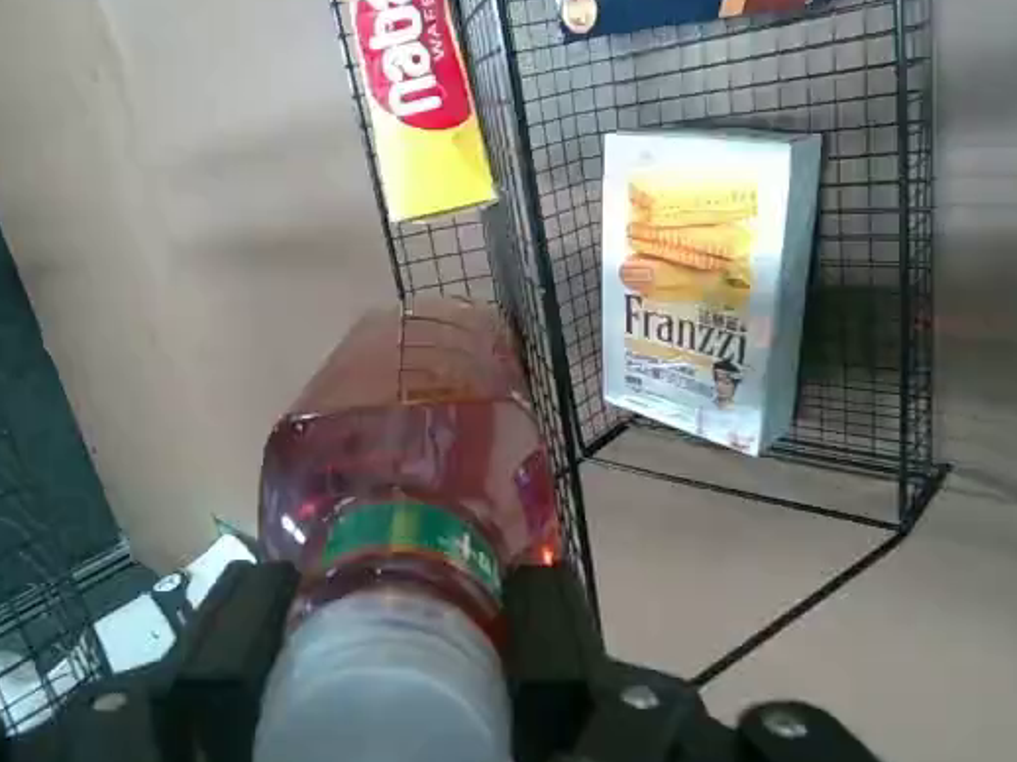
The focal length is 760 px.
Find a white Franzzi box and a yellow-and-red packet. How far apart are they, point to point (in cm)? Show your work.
White Franzzi box: pixel (703, 279), depth ~ 37.5 cm
Yellow-and-red packet: pixel (405, 44), depth ~ 23.1 cm
Offset in the image plane ~ 15.1 cm
Depth offset = 37.5 - 23.1 = 14.4 cm
Total distance = sqrt(offset in the image plane**2 + depth offset**2) = sqrt(15.1**2 + 14.4**2) = 20.9 cm
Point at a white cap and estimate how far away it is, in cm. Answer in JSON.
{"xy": [385, 713], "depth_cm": 10.0}
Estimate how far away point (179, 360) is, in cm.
104.6
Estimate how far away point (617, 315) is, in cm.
42.3
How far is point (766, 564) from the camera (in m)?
0.467
